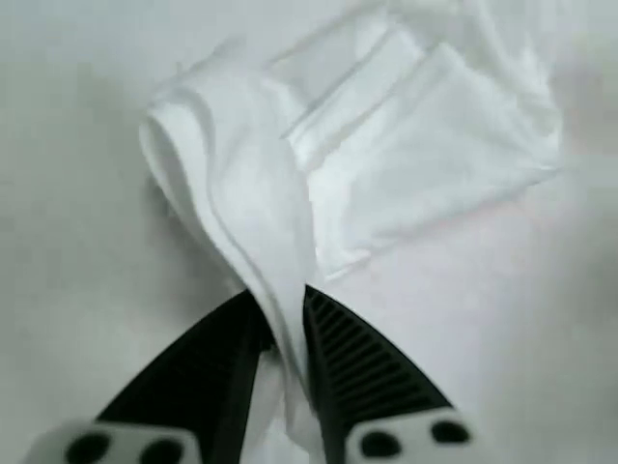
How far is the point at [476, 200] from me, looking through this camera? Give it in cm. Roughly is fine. The camera is 22 centimetres from the point at [476, 200].
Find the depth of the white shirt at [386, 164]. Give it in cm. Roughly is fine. 22 centimetres or so.
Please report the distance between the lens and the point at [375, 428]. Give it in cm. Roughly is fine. 8 centimetres, roughly.
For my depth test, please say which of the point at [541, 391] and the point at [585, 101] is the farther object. The point at [541, 391].
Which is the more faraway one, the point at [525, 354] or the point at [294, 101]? Farther: the point at [525, 354]
